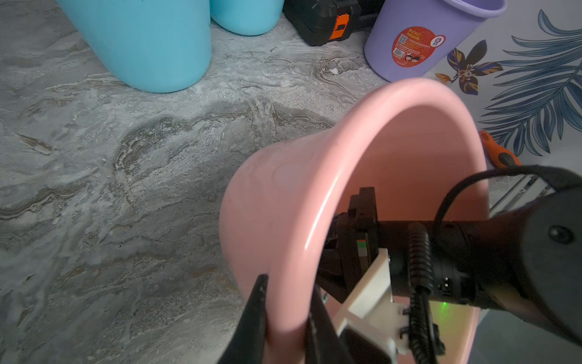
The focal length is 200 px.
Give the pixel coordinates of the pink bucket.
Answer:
(268, 204)

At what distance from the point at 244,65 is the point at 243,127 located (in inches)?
4.93

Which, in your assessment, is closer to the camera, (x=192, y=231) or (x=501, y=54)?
(x=192, y=231)

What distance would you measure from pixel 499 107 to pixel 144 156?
731 mm

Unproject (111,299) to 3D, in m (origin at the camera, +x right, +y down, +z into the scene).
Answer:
(-0.191, 0.129, 0.221)

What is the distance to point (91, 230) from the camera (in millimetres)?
238

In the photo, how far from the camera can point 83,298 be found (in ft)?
0.710

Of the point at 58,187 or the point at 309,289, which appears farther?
the point at 58,187

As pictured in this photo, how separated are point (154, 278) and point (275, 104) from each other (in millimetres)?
291

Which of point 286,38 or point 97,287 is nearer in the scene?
point 97,287

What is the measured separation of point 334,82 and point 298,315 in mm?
419

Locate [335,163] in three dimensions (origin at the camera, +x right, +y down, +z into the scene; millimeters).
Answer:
(18, -3, 75)

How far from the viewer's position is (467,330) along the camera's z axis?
0.167 metres

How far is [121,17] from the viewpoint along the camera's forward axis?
215mm

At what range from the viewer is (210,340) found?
0.225 metres

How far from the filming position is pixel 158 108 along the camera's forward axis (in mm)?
303

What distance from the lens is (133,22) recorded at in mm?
222

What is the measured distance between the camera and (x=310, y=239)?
7.2 cm
